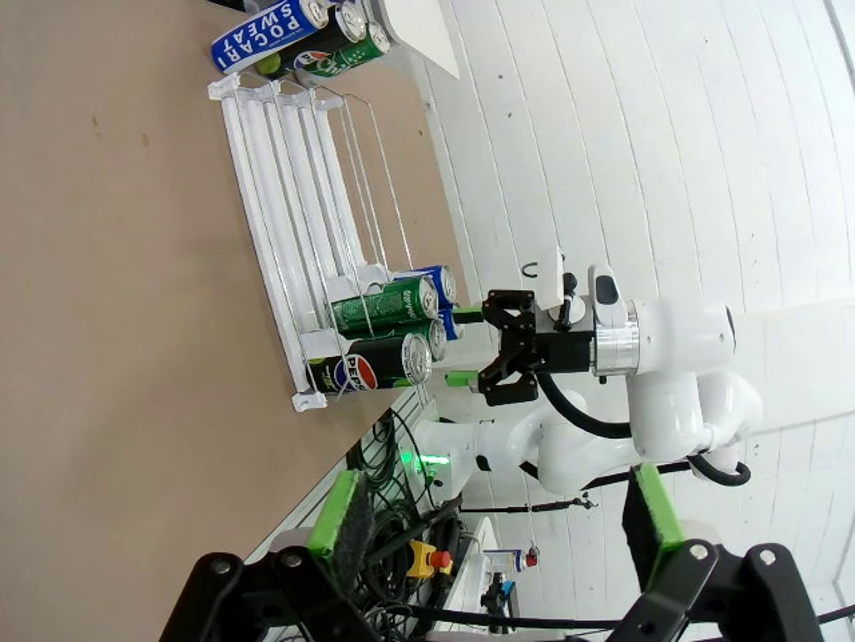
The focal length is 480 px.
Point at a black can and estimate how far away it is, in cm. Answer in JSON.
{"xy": [393, 361], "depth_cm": 48.7}
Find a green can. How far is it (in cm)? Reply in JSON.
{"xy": [405, 301], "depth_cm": 54.3}
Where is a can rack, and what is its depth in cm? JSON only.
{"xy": [289, 159], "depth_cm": 56.0}
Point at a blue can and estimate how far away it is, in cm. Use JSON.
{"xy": [289, 20], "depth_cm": 40.9}
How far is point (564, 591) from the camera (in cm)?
233.1
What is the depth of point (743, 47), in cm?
144.2
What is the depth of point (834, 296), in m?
1.54
